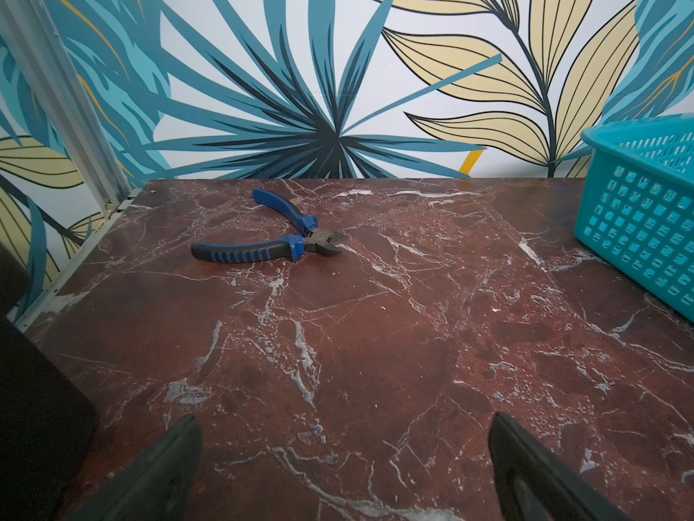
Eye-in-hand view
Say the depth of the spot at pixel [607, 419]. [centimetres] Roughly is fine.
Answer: roughly 20cm
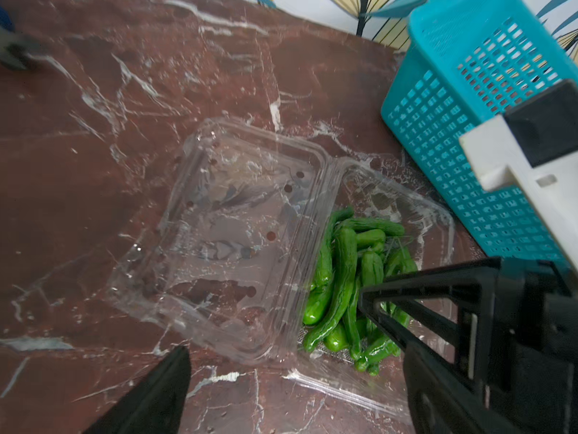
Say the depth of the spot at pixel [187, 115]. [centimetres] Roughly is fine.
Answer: roughly 25cm
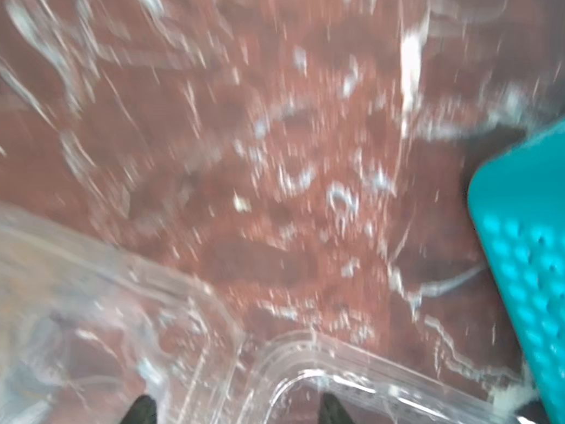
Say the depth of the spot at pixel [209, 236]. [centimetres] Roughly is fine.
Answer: roughly 16cm
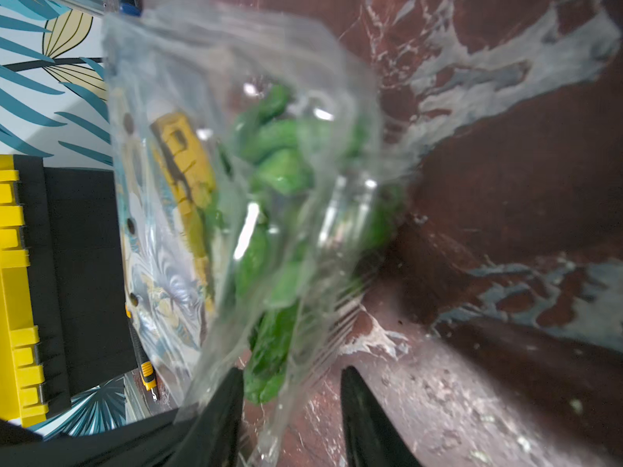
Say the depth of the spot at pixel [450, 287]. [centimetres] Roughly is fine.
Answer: roughly 10cm
